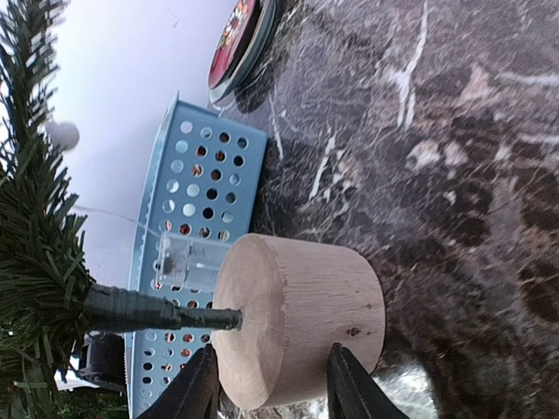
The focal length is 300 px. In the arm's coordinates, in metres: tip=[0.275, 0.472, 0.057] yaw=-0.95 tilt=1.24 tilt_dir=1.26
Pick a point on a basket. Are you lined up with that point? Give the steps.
Basket: pixel (206, 156)
Going straight down, the gripper lands at: (272, 361)
Offset right in the image ≈ -0.091 m
Offset up in the image ≈ 0.135 m
Image right, in the arm's axes = (cos(yaw), sin(yaw)) = (cos(-0.95), sin(-0.95)) = (0.582, -0.813)
Image up, in the arm's axes = (-sin(yaw), cos(yaw)) = (0.813, 0.582)
Move = offset right × image right + offset up × image up = -0.091 × (0.582, -0.813) + 0.135 × (0.813, 0.582) = (0.057, 0.153) m
New position = tip + move = (0.275, 0.472) + (0.057, 0.153) = (0.332, 0.625) m
Length of the move = √(0.057² + 0.153²) = 0.163 m
Lined up (within 0.02 m)? 0.163 ≥ 0.02, so no
